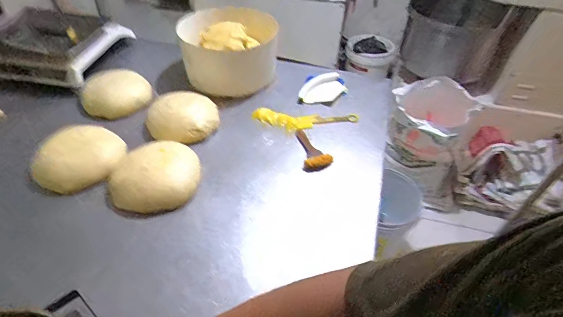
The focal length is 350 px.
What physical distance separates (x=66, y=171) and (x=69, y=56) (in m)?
0.412

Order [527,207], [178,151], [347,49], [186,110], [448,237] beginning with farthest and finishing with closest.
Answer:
[347,49] > [448,237] > [527,207] > [186,110] > [178,151]

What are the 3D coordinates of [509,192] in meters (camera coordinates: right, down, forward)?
(1.074, 0.160, 1.674)

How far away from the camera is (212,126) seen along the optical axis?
89.4 cm

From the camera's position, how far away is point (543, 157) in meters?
1.568

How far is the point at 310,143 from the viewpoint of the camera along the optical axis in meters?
0.880

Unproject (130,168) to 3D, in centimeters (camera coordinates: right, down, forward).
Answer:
(-31.5, 2.0, 74.0)

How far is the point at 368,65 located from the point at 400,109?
2.971ft

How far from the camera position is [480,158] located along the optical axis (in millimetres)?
1573

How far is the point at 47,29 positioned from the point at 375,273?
45.38 inches

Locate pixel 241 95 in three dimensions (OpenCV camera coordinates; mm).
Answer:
(-119, -185, 1041)

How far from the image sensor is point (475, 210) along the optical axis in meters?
1.746

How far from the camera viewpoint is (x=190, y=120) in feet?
2.831

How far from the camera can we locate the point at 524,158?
156.2 centimetres

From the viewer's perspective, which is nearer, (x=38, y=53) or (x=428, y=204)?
(x=38, y=53)

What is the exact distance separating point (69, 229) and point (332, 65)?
7.182ft

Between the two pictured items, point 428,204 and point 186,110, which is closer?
point 186,110

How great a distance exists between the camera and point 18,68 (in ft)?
3.433

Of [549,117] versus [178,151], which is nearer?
[178,151]

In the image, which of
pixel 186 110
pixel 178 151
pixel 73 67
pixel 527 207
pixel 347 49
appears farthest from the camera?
pixel 347 49

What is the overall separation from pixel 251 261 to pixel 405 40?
231.1 cm

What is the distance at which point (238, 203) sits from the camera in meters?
0.755

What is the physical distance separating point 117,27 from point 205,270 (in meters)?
0.908
